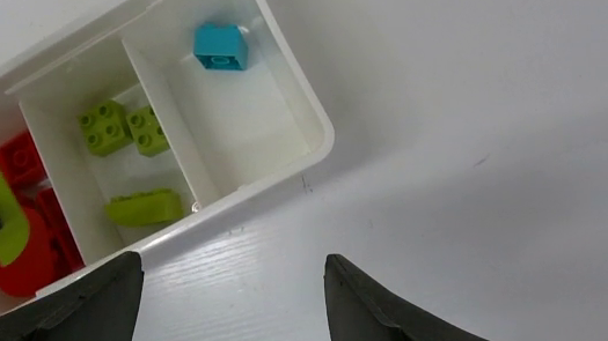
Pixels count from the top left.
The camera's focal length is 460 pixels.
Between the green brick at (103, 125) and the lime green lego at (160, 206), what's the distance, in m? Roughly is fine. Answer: roughly 0.08 m
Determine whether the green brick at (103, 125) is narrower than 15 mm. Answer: no
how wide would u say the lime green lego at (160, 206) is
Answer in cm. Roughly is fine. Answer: roughly 2 cm
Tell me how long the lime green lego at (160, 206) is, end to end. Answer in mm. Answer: roughly 52 mm
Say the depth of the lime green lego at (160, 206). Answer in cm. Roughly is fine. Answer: roughly 32 cm
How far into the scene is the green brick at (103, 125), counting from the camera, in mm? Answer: roughly 343 mm
